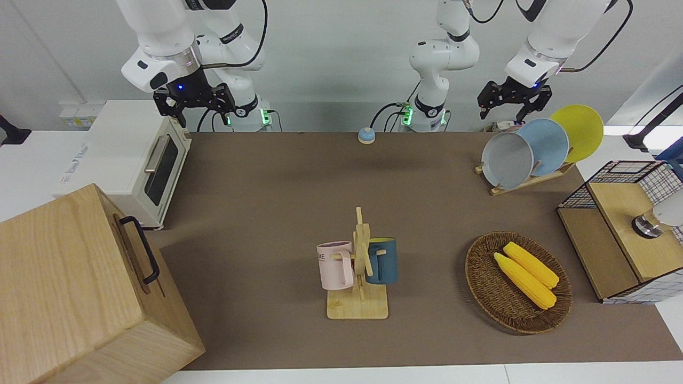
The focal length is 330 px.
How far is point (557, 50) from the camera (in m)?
0.625
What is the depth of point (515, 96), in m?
0.765
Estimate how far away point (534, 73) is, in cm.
64.2
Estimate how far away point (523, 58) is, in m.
0.655
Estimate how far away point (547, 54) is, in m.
0.637
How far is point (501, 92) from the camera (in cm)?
75.6
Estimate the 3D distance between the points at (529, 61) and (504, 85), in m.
0.100
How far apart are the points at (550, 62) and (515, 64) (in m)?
0.064
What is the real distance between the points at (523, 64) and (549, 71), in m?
0.060
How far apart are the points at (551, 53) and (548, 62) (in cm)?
1.7
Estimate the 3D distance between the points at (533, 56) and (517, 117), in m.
0.208
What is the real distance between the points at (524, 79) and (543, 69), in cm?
4.1
